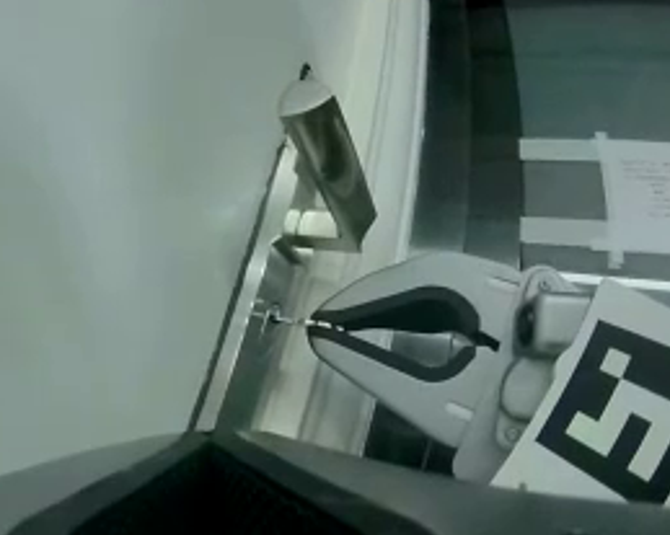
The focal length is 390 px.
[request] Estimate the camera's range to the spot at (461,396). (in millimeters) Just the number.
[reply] 199
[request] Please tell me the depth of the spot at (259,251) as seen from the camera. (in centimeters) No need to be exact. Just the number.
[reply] 24
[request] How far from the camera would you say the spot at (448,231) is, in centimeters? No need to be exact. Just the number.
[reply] 63
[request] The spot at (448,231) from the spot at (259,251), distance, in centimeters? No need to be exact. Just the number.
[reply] 45
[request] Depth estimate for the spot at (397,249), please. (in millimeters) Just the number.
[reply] 406
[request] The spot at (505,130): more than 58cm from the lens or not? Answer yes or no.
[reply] yes
